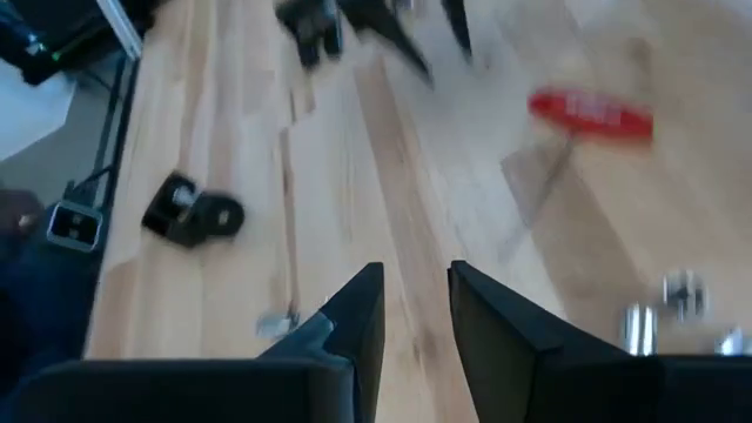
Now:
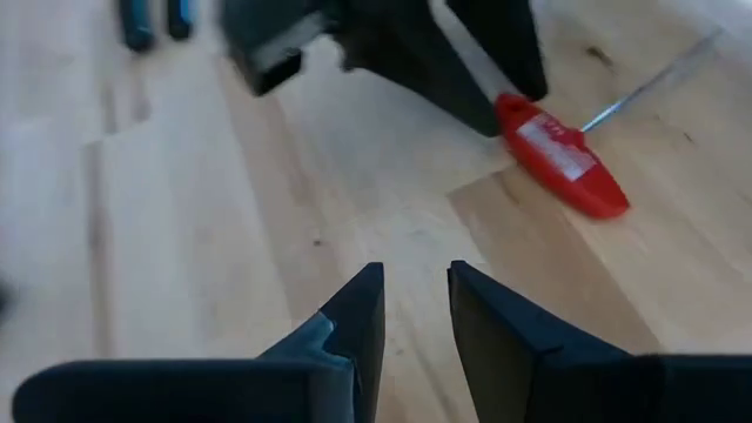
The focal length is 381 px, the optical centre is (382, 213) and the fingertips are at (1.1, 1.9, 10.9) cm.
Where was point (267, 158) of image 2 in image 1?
[384, 138]
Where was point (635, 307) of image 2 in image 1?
[623, 244]
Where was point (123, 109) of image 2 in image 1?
[300, 108]
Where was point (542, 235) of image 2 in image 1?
[560, 188]
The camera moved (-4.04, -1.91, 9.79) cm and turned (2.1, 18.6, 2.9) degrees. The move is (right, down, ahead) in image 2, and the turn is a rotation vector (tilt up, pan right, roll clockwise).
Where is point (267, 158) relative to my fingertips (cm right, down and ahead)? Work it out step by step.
In image 1: (384, 138)
Lens distortion: small
Without the rotation = (384, 138) rotated by (-2.1, -18.6, -2.9) degrees = (253, 152)
Shift in x = 253 − 267 = -14 px
Pixels from centre = 253 − 382 = -129 px
Depth = (focal length × move right − pixels from centre × move ahead) / shift = (381 × (-4.04) − (-129) × 9.79) / (-14) = (-1539.24 − (-1262.91)) / (-14) = -276.33 / (-14) = 19.7 cm
Right of the camera = (x − centre x) × depth / focal length = (267 − 382) × 19.7 / 381 = -5.9 cm
Down from the camera = (y − centre y) × depth / focal length = (158 − 213) × 19.7 / 381 = -2.8 cm
Offset = (right, down, depth) − fingertips = (-5.9, -2.8, 19.7) − (1.1, 1.9, 10.9) = (-7.0, -4.7, 8.8) cm
Is that point where the fingertips would close? no
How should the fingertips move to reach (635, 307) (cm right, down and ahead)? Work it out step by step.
In image 1: (623, 244)
Lens distortion: small
Without the rotation = (623, 244) rotated by (-2.1, -18.6, -2.9) degrees = (477, 245)
Shift in x = 477 − 635 = -158 px
Pixels from centre = 477 − 382 = 95 px
Depth = (focal length × move right − pixels from centre × move ahead) / shift = (381 × (-4.04) − 95 × 9.79) / (-158) = (-1539.24 − 930.05) / (-158) = -2469.29 / (-158) = 15.6 cm
Right of the camera = (x − centre x) × depth / focal length = (635 − 382) × 15.6 / 381 = 10.4 cm
Down from the camera = (y − centre y) × depth / focal length = (307 − 213) × 15.6 / 381 = 3.8 cm
Offset = (right, down, depth) − fingertips = (10.4, 3.8, 15.6) − (1.1, 1.9, 10.9) = (9.3, 1.9, 4.7) cm
Is that point where the fingertips would close? no
